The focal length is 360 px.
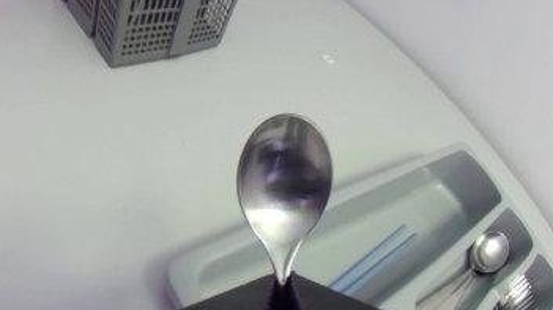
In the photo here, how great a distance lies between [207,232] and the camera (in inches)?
9.64

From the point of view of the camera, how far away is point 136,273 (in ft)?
0.669

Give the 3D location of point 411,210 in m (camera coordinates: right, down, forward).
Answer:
(0.140, 0.055, 0.348)

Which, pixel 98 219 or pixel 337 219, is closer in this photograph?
pixel 98 219

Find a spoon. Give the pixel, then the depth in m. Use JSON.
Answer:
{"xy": [284, 181], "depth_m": 0.101}

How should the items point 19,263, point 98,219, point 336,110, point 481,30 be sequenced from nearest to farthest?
point 19,263, point 98,219, point 336,110, point 481,30

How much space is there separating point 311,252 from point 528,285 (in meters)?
0.274

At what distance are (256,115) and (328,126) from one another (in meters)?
0.085

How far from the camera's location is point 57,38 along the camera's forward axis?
319 mm

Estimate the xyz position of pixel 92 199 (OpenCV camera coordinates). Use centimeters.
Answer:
(-12.8, 2.8, 22.4)

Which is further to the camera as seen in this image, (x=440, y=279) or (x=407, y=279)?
(x=440, y=279)

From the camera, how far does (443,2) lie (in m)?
0.604

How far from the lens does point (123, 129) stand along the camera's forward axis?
27.6 cm

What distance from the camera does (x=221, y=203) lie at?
26.6 cm

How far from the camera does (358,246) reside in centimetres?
28.7

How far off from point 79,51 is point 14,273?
9.33 inches

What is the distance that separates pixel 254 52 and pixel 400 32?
0.408 metres

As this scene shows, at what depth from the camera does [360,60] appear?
0.553m
